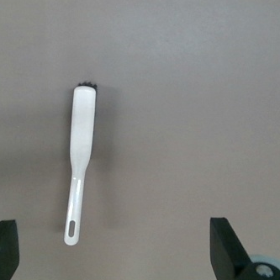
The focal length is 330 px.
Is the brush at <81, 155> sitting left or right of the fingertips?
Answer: Left
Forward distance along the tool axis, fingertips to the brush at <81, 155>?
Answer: Approx. 41.5 cm
